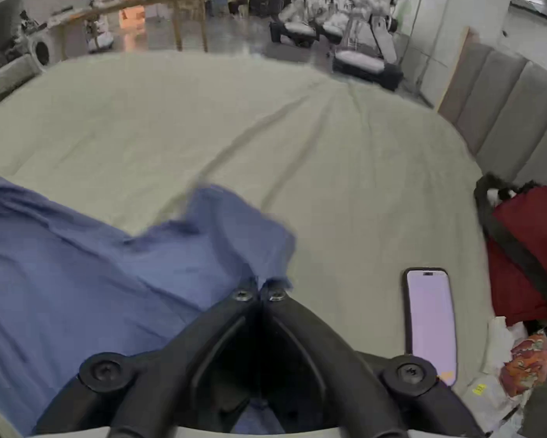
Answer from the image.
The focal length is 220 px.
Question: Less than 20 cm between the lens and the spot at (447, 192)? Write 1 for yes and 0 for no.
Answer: 0

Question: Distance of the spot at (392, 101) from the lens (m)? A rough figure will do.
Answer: Depth: 0.57 m.

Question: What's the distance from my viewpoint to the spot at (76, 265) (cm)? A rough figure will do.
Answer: The camera is 16 cm from the spot at (76, 265).

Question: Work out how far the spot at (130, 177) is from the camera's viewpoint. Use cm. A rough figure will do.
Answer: Roughly 26 cm.

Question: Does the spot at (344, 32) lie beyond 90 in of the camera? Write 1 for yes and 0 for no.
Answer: 1

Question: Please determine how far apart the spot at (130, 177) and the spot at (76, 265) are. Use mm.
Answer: ~144 mm

